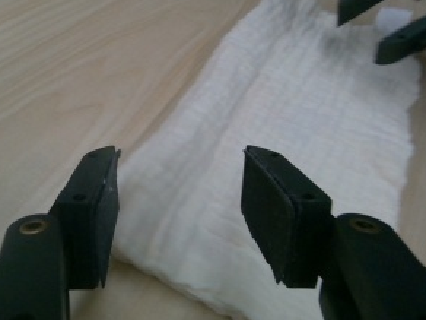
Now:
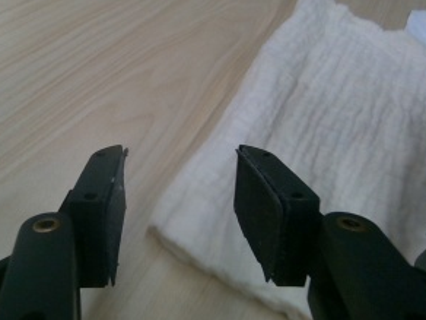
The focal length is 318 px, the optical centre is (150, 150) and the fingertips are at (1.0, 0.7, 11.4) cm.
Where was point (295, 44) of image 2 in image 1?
[258, 35]
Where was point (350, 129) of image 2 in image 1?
[311, 122]
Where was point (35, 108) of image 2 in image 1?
out of view
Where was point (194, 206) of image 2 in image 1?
[132, 202]
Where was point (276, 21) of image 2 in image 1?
[242, 12]
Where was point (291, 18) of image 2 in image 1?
[256, 8]
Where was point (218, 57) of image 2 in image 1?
[177, 46]
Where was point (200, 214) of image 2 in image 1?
[138, 211]
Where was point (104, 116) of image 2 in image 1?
[47, 104]
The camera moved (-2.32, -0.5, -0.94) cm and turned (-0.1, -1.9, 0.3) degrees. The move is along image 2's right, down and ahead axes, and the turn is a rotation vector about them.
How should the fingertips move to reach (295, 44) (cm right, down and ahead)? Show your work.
Same point in image 1: (258, 35)
Lens distortion: small
With the camera's turn undone = (258, 35) rotated by (0.1, 1.9, -0.3) degrees = (269, 32)
Shift in x = 269 - 295 = -26 px
Pixels from centre = 269 - 150 = 119 px
Depth = (focal length × move right - pixels from centre × move ahead) / shift = (318 × (-2.32) - 119 × (-0.94)) / (-26) = (-737.76 - (-111.86)) / (-26) = -625.9 / (-26) = 24.1 cm
Right of the camera = (x - centre x) × depth / focal length = (295 - 150) × 24.1 / 318 = 11.0 cm
Down from the camera = (y - centre y) × depth / focal length = (44 - 150) × 24.1 / 318 = -8.0 cm
From the fingertips = (right, down, depth) - fingertips = (11.0, -8.0, 24.1) - (1.0, 0.7, 11.4) = (10.0, -8.7, 12.7) cm
Between the fingers? no
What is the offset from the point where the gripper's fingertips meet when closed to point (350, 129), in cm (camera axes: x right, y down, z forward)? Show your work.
Same point in image 1: (311, 122)
Lens distortion: small
With the camera's turn undone = (311, 122) rotated by (0.1, 1.9, -0.3) degrees = (324, 120)
Shift in x = 324 - 350 = -26 px
Pixels from centre = 324 - 150 = 174 px
Depth = (focal length × move right - pixels from centre × move ahead) / shift = (318 × (-2.32) - 174 × (-0.94)) / (-26) = (-737.76 - (-163.56)) / (-26) = -574.2 / (-26) = 22.1 cm
Right of the camera ≈ 14.1 cm
Down from the camera ≈ -1.5 cm
From the fingertips = (right, down, depth) - fingertips = (14.1, -1.5, 22.1) - (1.0, 0.7, 11.4) = (13.1, -2.2, 10.7) cm
Between the fingers? no
